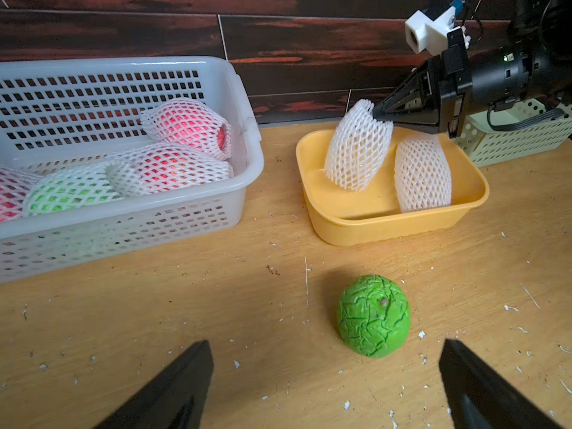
Operator: So, the white basket located at 118,226 or the yellow tray located at 344,226, which would you say is farther from the gripper's fingertips?
Robot: white basket
Operator: what side of the bare green apple is the gripper on, horizontally speaking, in this image?
Robot: left
Operator: Given the yellow tray located at 344,226, is the bare green apple down or up from it in the picture?
Robot: down
